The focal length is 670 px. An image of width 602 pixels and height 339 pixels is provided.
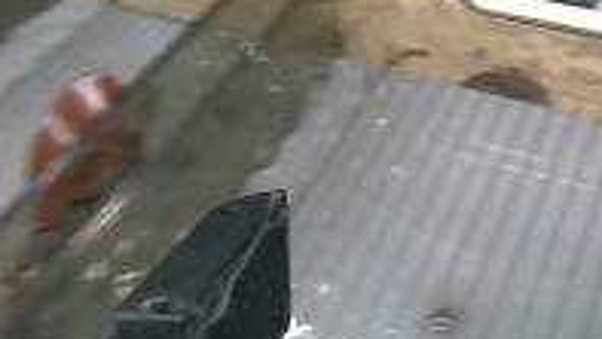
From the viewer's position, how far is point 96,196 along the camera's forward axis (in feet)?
0.72

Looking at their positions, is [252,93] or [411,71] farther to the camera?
[411,71]

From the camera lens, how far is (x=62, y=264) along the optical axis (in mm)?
181

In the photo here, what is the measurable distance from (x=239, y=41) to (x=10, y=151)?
139 millimetres

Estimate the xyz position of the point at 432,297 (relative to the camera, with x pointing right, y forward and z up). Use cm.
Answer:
(4.7, 23.0, -4.5)

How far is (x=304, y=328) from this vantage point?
0.23 meters

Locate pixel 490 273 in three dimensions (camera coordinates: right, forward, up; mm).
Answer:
(68, 230, -37)

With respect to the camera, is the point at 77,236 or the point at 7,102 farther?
the point at 7,102

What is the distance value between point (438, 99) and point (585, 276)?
0.348ft

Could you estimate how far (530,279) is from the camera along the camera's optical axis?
0.739 ft

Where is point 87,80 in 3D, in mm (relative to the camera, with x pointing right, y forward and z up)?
(-90, 311, 38)

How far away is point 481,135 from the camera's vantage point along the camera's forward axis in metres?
0.27

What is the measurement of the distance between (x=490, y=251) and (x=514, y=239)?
0.01 meters

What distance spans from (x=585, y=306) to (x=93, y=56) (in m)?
0.27

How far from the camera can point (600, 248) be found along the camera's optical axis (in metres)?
0.23

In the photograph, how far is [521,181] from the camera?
0.25 metres

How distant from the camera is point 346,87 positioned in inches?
11.22

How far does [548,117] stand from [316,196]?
103 mm

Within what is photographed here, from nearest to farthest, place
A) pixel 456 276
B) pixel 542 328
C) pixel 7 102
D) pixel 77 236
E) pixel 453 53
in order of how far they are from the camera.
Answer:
pixel 77 236, pixel 542 328, pixel 456 276, pixel 453 53, pixel 7 102

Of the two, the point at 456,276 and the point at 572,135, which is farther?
the point at 572,135

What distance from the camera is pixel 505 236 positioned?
9.40 inches

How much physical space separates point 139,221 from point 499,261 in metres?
0.12

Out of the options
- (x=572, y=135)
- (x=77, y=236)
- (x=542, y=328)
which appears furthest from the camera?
(x=572, y=135)
